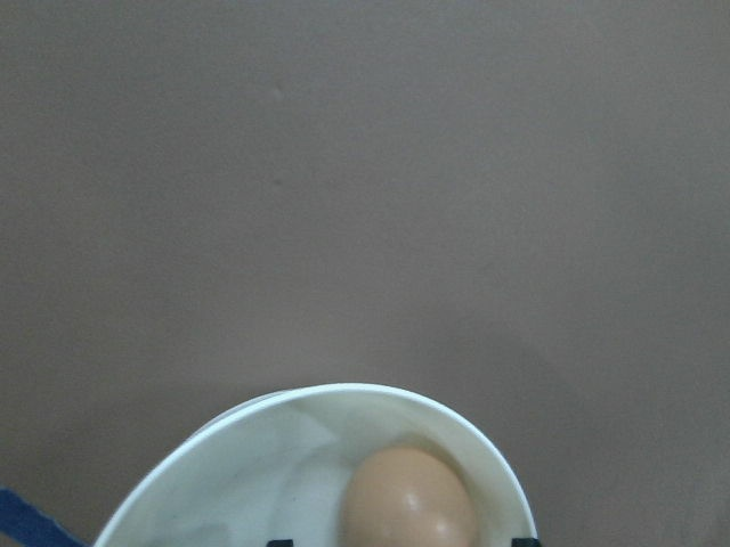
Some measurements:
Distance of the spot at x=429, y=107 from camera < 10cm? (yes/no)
No
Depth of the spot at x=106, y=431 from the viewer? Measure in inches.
6.1in from the camera.
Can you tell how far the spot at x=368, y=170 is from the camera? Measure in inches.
7.1in or so.
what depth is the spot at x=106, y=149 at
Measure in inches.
Somewhere near 6.1in.
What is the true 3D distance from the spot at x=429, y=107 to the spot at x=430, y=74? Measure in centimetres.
About 1.2cm.
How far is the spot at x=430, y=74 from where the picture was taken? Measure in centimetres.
Roughly 18.7cm.
